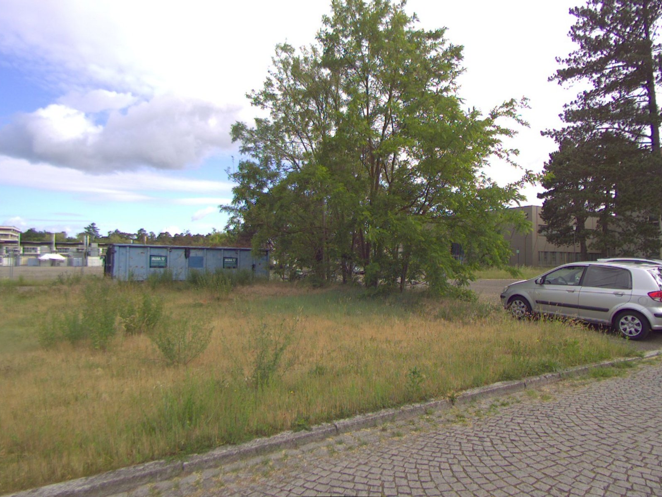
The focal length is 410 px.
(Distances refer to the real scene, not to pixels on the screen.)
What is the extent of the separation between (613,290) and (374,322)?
4995mm

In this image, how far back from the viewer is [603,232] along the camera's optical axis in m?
45.0

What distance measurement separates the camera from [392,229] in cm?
1042

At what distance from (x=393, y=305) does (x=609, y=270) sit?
481 cm

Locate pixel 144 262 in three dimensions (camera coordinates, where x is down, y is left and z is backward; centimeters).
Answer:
(53, 749, -1656)

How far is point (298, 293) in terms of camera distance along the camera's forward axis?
12096 millimetres

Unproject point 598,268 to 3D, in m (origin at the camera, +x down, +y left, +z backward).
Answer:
(0.42, -5.81, -8.69)

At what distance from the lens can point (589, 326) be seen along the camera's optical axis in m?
8.83

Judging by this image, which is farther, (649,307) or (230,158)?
(230,158)

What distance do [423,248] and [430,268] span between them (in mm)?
538

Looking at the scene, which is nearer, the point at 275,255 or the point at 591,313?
the point at 591,313

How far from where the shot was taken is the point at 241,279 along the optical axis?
52.6ft

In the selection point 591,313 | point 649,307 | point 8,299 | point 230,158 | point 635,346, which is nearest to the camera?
point 635,346

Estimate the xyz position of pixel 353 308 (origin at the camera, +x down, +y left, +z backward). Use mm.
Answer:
(1432, -549, -10149)

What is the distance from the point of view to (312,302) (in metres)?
11.0

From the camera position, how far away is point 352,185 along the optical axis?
12.0 m

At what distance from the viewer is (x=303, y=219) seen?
1626cm

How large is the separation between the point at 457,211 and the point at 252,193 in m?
7.85

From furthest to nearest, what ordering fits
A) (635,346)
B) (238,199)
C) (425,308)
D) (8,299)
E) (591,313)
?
(238,199) → (8,299) → (425,308) → (591,313) → (635,346)

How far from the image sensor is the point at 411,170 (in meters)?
11.1

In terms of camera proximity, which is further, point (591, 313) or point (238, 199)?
point (238, 199)

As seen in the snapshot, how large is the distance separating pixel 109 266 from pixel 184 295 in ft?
16.1

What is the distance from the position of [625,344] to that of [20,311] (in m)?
13.3
